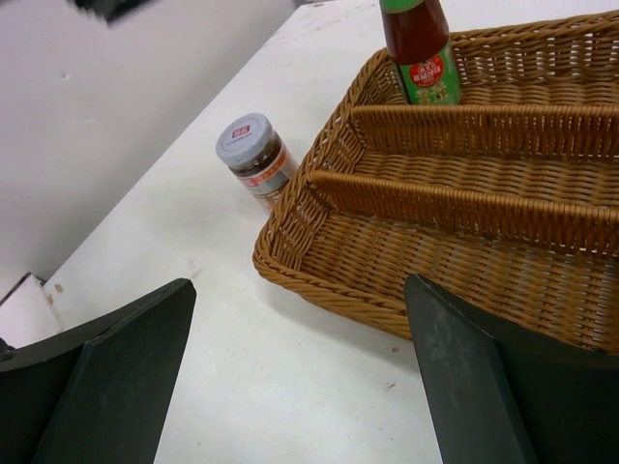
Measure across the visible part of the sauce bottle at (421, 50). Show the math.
Real span: about 4.8 cm
Endpoints: (392, 57), (450, 45)
Span in pixels = sqrt((450 - 392)^2 + (57 - 45)^2) = 59 px
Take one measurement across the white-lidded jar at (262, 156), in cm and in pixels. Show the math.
Real span: about 5.8 cm
Endpoints: (238, 177), (281, 140)
Span in pixels = sqrt((281 - 238)^2 + (177 - 140)^2) = 57 px
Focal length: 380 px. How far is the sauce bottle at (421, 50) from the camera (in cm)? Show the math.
Depth = focal length * real span / span in pixels = 380 * 4.8 / 59 = 30.9 cm
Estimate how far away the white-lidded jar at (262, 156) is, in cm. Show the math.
Depth = focal length * real span / span in pixels = 380 * 5.8 / 57 = 38.7 cm
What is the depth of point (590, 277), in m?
0.249
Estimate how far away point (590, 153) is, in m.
0.286
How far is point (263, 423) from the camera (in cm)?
30.1
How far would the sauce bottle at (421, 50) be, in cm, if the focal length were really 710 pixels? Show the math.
Depth = focal length * real span / span in pixels = 710 * 4.8 / 59 = 57.8 cm
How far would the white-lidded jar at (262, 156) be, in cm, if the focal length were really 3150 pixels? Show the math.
Depth = focal length * real span / span in pixels = 3150 * 5.8 / 57 = 320.5 cm
